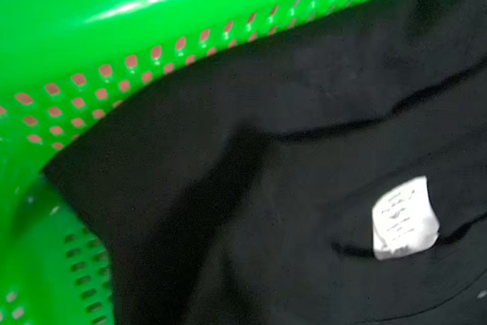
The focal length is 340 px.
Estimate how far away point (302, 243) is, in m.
0.118
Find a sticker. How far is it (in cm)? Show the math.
Pixel: (404, 218)
Endpoints: (393, 189), (411, 254)
Span in pixels = √((411 − 393)² + (254 − 189)²) = 67 px
Actual span ≈ 2.7 cm
Distance = focal length × actual span / span in pixels = 340 × 2.7 / 67 = 13.7 cm
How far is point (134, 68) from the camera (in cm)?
9.3
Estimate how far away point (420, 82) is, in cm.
12.4
